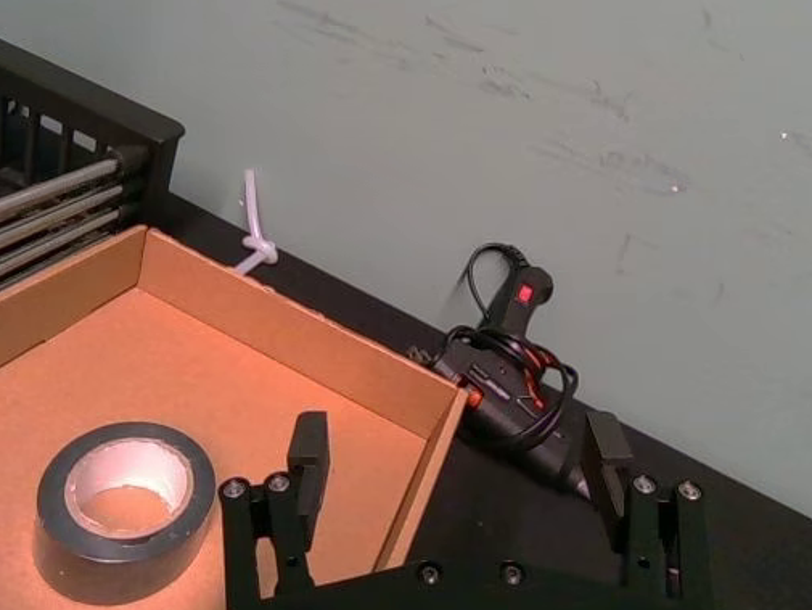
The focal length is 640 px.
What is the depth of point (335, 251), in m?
0.449
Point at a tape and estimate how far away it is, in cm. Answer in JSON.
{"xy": [103, 552], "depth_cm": 20.6}
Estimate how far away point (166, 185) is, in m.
0.359
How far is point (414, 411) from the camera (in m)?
0.337
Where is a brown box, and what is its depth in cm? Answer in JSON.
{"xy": [135, 329], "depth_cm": 33.3}
